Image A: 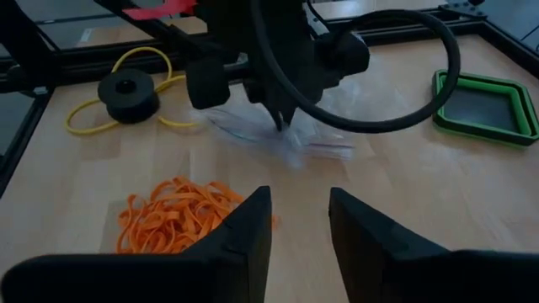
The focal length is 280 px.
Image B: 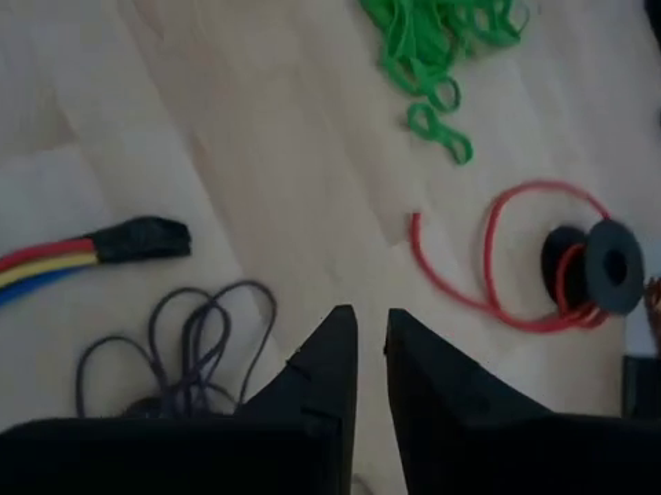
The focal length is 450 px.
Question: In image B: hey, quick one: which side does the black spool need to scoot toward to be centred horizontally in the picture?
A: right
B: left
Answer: B

